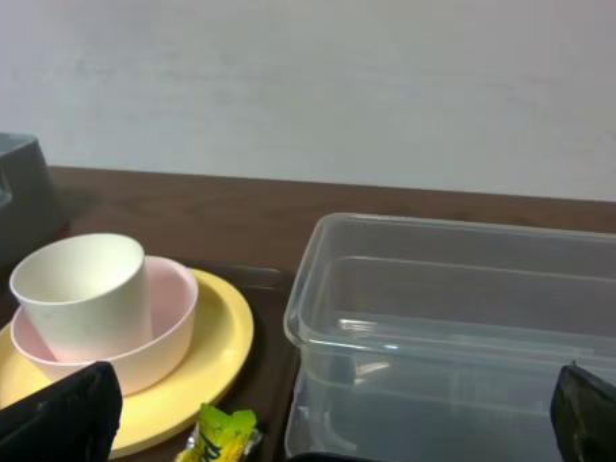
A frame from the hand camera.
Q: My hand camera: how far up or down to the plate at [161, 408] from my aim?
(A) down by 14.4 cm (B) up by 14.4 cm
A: (A) down by 14.4 cm
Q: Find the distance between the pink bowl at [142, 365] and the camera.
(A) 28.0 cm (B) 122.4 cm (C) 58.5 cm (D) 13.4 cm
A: (A) 28.0 cm
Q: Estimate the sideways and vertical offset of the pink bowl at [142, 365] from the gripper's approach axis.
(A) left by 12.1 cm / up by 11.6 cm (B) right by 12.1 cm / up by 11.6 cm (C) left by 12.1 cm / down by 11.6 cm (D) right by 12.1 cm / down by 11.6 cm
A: (C) left by 12.1 cm / down by 11.6 cm
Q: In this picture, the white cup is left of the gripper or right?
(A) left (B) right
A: (A) left
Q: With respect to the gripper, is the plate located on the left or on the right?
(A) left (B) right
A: (A) left
